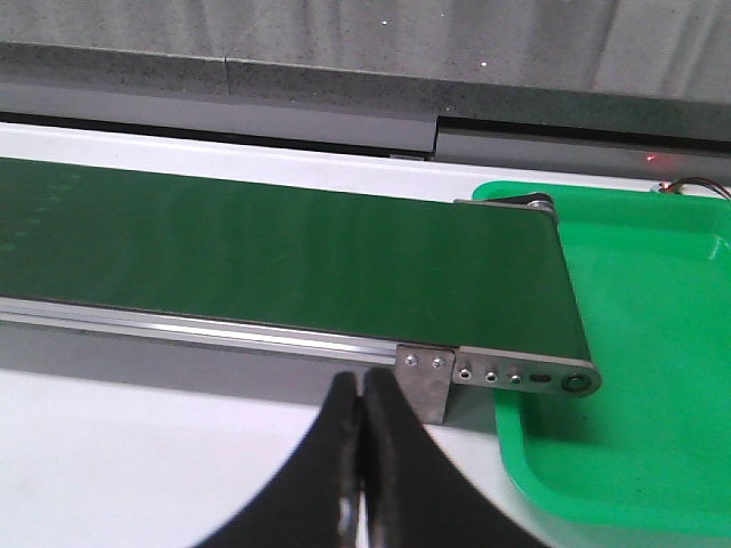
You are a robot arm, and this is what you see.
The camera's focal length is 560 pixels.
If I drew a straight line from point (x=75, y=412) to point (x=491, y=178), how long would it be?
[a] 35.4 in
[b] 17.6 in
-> [b] 17.6 in
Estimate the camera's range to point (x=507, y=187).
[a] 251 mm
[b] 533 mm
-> [b] 533 mm
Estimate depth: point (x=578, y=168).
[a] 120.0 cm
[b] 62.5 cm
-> [b] 62.5 cm
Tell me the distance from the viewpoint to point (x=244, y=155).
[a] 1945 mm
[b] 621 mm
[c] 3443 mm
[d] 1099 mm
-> [b] 621 mm
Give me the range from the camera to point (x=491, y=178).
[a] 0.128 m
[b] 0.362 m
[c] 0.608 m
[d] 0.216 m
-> [c] 0.608 m
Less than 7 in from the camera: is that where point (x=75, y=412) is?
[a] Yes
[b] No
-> [b] No
